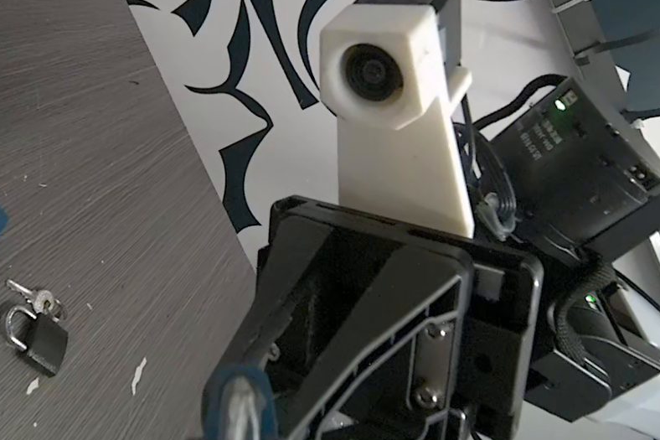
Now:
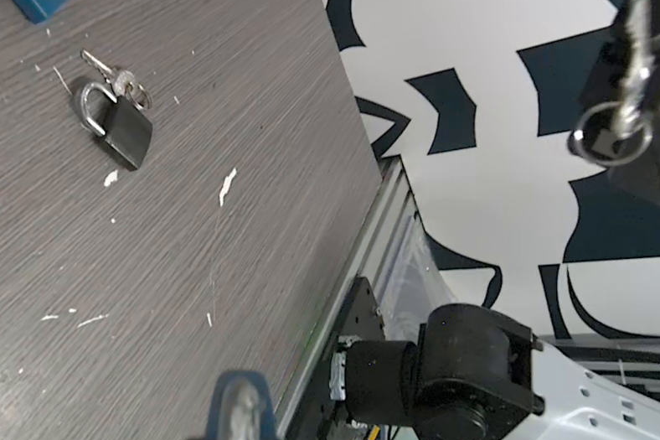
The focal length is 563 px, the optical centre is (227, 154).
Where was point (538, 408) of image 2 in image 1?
out of view
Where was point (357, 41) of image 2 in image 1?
[251, 221]
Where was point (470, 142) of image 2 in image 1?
hidden
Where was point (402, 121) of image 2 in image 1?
hidden
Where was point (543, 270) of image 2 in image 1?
hidden
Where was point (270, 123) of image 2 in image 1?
[175, 310]
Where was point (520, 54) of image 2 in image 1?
hidden
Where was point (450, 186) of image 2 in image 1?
hidden
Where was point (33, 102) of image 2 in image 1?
out of view
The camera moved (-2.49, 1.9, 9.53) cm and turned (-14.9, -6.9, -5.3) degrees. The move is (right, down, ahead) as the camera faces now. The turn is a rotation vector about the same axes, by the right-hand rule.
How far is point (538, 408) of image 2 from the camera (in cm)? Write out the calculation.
Same point in image 1: out of view, so can't triangulate
Estimated depth ≈ 37.8 cm
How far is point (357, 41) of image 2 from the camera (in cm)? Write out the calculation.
Same point in image 1: (251, 221)
Lens distortion: small, but non-square pixels can throw off triangulation
Estimated depth ≈ 68.3 cm
